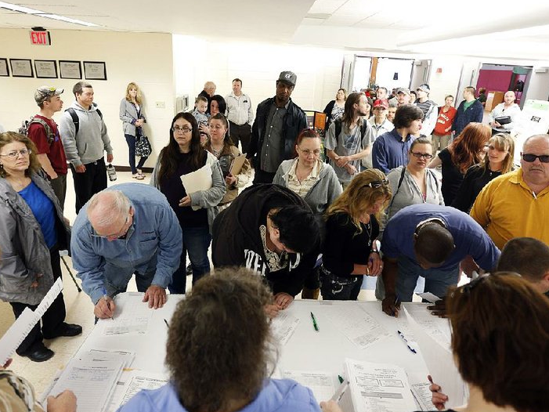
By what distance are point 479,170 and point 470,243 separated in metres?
1.24

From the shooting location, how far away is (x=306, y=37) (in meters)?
7.17

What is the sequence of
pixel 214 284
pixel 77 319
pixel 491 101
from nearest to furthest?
pixel 214 284 < pixel 77 319 < pixel 491 101

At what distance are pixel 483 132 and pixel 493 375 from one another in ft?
9.21

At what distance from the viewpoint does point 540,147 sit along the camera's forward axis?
205 cm

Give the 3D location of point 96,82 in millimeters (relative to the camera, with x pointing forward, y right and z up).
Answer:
(6149, -2980, 2069)

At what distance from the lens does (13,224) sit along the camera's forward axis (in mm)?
2054

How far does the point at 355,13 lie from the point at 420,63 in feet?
16.4

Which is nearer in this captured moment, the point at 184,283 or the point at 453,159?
the point at 184,283

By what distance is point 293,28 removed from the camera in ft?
14.3

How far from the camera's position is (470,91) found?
7.38 metres

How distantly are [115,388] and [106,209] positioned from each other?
73 centimetres

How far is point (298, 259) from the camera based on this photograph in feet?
6.15

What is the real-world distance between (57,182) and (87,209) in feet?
7.76

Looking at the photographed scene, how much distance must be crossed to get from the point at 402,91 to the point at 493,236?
5466 millimetres

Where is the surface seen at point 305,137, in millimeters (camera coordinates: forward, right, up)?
(2783, 236, 527)

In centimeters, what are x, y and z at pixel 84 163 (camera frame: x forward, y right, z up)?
(411, -212, 48)

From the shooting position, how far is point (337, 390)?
4.51ft

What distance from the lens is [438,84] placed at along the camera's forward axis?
373 inches

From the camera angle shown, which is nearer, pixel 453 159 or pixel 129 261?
pixel 129 261

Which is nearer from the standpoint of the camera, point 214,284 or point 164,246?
point 214,284

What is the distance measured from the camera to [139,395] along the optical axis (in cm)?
84

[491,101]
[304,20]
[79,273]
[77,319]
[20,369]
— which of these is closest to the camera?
[79,273]
